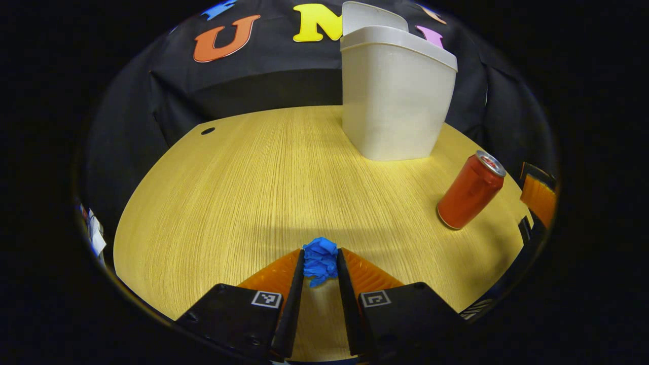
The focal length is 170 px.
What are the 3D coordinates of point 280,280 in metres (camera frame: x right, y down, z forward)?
(-0.030, 0.073, 0.091)

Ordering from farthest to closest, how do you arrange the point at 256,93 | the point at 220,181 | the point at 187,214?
the point at 256,93, the point at 220,181, the point at 187,214

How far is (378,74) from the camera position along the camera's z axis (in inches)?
6.42

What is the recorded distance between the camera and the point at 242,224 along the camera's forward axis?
0.641 ft

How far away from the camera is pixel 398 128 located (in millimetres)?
234

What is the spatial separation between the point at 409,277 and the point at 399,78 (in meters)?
0.290

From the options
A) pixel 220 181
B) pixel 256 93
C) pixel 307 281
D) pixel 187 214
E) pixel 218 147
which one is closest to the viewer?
pixel 307 281

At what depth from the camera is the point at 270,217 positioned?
0.206 metres

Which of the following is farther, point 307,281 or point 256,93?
point 256,93

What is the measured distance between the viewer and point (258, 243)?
177 millimetres

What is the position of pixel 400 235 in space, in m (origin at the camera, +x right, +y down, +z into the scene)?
(0.098, 0.072, 0.183)

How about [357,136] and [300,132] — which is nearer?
[357,136]

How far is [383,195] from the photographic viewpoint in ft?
0.775

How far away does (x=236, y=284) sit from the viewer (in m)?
0.132

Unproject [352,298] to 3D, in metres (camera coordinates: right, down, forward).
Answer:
(0.017, 0.073, 0.072)

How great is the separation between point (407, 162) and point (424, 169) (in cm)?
3.8

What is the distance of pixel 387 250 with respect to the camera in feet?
0.555

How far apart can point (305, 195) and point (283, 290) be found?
0.557 feet

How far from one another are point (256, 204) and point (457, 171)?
0.417 metres

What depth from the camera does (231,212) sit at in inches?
8.24

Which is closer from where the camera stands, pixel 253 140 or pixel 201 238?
pixel 201 238

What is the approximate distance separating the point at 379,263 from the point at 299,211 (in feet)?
0.419

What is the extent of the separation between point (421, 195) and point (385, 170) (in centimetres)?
8.4
